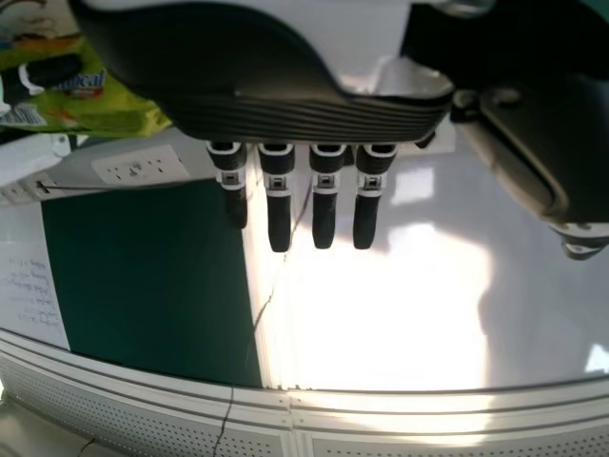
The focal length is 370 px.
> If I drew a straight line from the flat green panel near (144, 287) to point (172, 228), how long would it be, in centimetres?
15.7 centimetres.
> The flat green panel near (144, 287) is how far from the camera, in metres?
0.721 metres.
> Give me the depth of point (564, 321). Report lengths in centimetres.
53.1 centimetres.
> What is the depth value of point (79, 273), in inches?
30.3 inches.
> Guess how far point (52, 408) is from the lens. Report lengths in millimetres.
892 millimetres.
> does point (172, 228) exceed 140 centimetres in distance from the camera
No.
